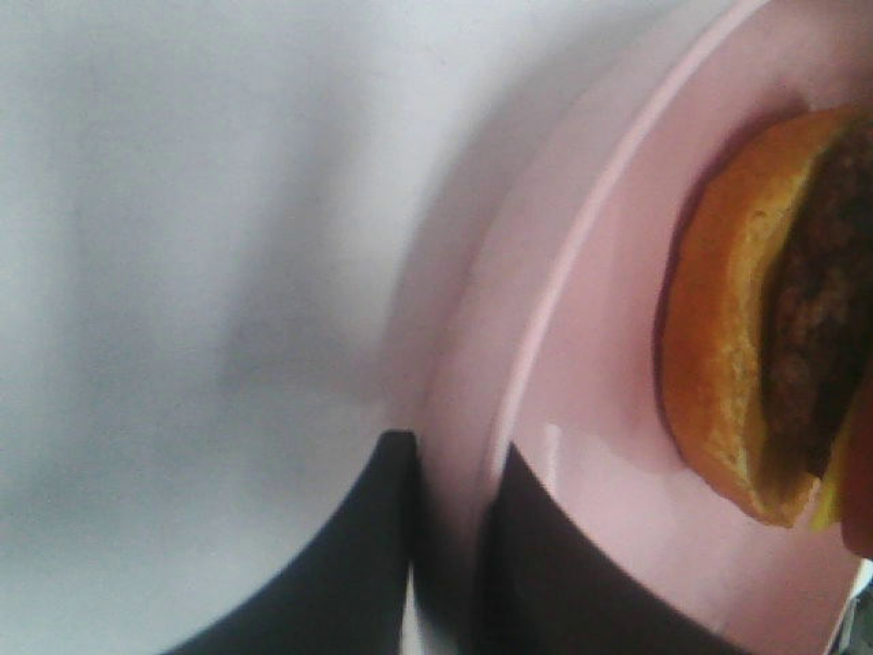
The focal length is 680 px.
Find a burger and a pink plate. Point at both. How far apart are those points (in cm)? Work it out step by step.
Burger: pixel (768, 337), depth ≈ 14.0 cm
Pink plate: pixel (583, 453), depth ≈ 15.2 cm
Gap in the image plane ≈ 4.4 cm
Depth gap = 15.2 − 14.0 = 1.2 cm
Total distance = √(gap in the image plane² + depth gap²) = √(4.4² + 1.2²) = 4.6 cm
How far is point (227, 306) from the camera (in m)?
0.12
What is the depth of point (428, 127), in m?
0.14
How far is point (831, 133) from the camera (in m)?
0.14
